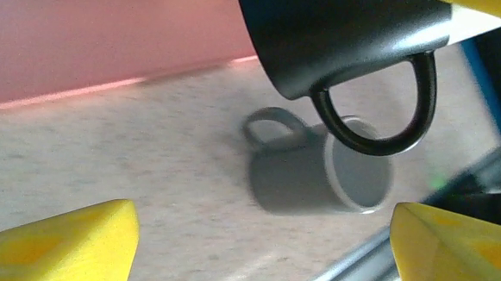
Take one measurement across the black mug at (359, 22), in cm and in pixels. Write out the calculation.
Physical size ≈ 7.0 cm
Edges: (251, 38), (450, 9)
Apparent size = √((450 − 251)² + (38 − 9)²) = 201 px
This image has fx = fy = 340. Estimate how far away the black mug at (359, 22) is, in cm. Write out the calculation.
Distance = focal length × physical size ÷ apparent size = 340 × 7.0 ÷ 201 = 11.8 cm
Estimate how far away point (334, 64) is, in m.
0.131
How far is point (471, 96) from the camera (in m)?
0.614
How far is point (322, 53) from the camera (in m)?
0.127
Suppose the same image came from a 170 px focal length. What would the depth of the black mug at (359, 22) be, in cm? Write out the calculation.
Distance = focal length × physical size ÷ apparent size = 170 × 7.0 ÷ 201 = 5.9 cm
